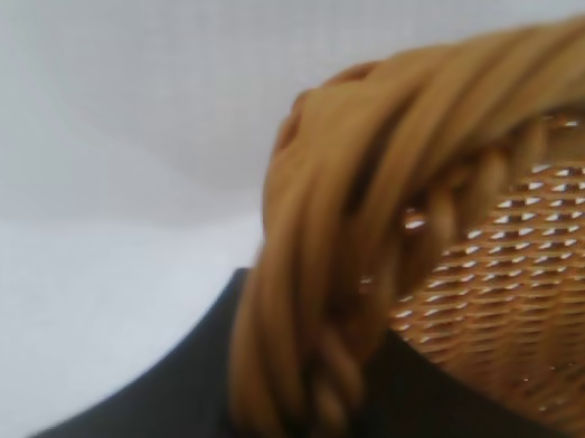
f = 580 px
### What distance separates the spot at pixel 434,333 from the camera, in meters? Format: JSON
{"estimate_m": 0.191}

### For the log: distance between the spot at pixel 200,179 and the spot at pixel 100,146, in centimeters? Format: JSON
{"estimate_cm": 4.2}

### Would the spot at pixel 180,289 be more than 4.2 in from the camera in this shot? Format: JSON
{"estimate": true}

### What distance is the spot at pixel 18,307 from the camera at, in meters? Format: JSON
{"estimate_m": 0.222}

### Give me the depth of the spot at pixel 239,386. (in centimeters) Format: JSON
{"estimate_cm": 7.6}

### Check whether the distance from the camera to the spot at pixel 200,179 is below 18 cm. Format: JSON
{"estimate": false}

